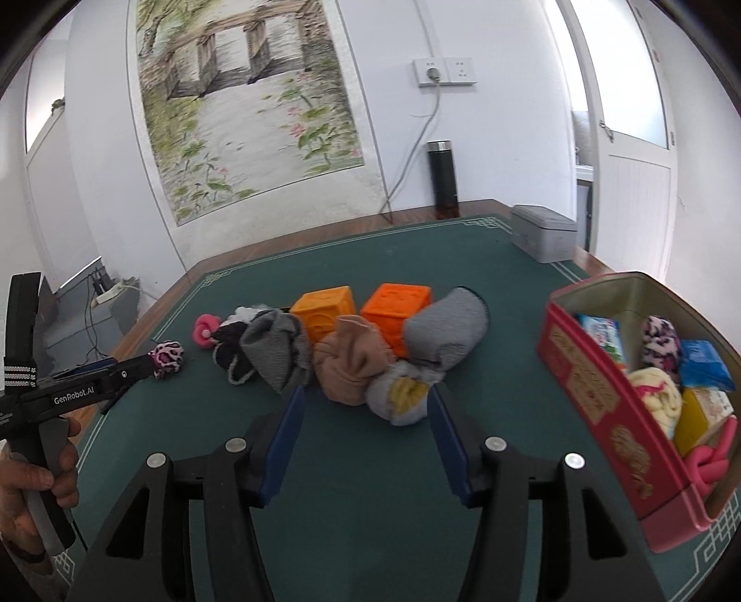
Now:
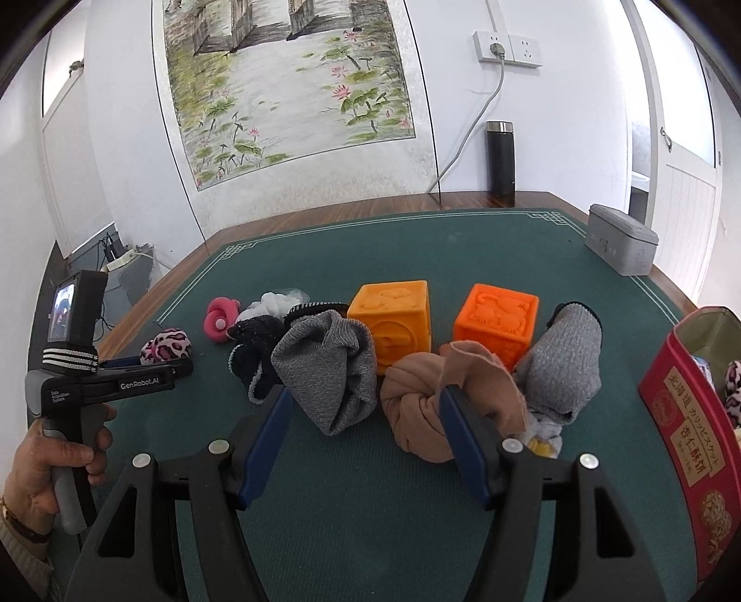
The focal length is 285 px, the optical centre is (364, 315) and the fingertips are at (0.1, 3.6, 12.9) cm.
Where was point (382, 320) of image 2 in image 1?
[313, 314]
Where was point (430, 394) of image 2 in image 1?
[338, 355]
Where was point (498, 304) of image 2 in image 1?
[397, 295]
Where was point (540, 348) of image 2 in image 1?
[411, 318]
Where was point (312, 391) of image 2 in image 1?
[267, 362]
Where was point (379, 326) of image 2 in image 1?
[311, 318]
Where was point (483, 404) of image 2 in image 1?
[359, 351]
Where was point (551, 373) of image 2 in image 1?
[416, 332]
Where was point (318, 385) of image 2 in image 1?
[271, 358]
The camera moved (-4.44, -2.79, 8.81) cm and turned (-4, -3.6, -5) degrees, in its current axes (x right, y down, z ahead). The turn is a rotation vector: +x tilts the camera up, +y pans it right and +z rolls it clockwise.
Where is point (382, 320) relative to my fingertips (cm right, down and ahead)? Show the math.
Same point in image 1: (313, 314)
Lens distortion: small
With the camera's turn undone = (313, 314) rotated by (4, 3.6, 5) degrees = (332, 291)
Shift in x = 332 − 382 = -50 px
Pixels from centre = 332 − 364 = -32 px
Depth = (focal length × move right − pixels from centre × move ahead) / shift = (285 × (-4.44) − (-32) × 8.81) / (-50) = (-1265.4 − (-281.92)) / (-50) = -983.48 / (-50) = 19.7 cm
Right of the camera = (x − centre x) × depth / focal length = (382 − 364) × 19.7 / 285 = 1.2 cm
Down from the camera = (y − centre y) × depth / focal length = (320 − 315) × 19.7 / 285 = 0.3 cm
From the fingertips = (right, down, depth) − fingertips = (1.2, 0.3, 19.7) − (0.1, 3.6, 12.9) = (1.1, -3.3, 6.8) cm
Would the fingertips close on that exact spot? no
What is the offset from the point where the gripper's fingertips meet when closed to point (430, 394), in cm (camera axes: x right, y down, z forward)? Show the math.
Same point in image 1: (338, 355)
Lens distortion: small
With the camera's turn undone = (338, 355) rotated by (4, 3.6, 5) degrees = (354, 333)
Shift in x = 354 − 430 = -76 px
Pixels from centre = 354 − 364 = -10 px
Depth = (focal length × move right − pixels from centre × move ahead) / shift = (285 × (-4.44) − (-10) × 8.81) / (-76) = (-1265.4 − (-88.1)) / (-76) = -1177.3 / (-76) = 15.5 cm
Right of the camera ≈ 3.8 cm
Down from the camera ≈ 4.5 cm
From the fingertips = (right, down, depth) − fingertips = (3.8, 4.5, 15.5) − (0.1, 3.6, 12.9) = (3.7, 0.9, 2.6) cm
Would the fingertips close on that exact spot? no
